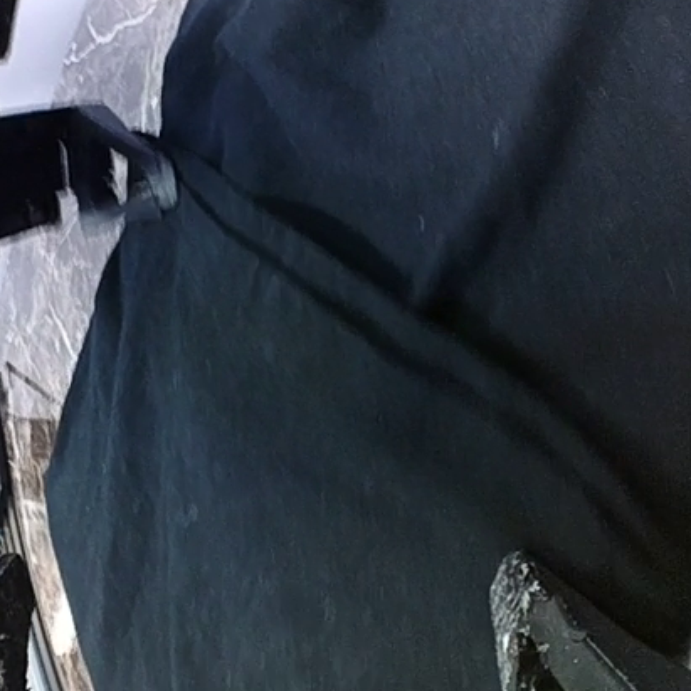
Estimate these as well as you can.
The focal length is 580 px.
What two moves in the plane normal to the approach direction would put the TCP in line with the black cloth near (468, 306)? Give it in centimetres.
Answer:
right 4.3 cm, then up 3.6 cm
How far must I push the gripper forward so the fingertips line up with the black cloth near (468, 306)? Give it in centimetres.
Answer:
4.2 cm
